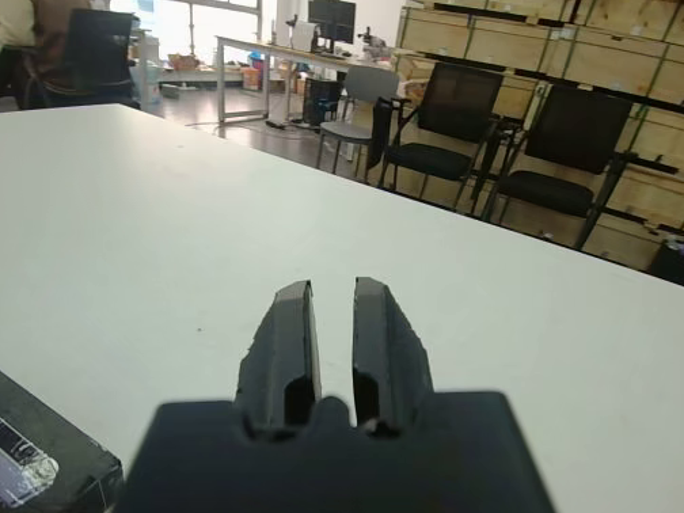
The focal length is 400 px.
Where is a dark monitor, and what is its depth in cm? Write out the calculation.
Position in the image: (333, 14)
Opposite edges: (308, 16), (354, 23)
Apparent span = sqrt((354 - 308)^2 + (23 - 16)^2) = 47 px
Physical span ≈ 47.4 cm
Depth = focal length * physical span / apparent span = 400 * 47.4 / 47 = 403.4 cm
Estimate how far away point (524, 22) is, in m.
2.563
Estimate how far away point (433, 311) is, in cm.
36.6
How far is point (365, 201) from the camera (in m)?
0.585
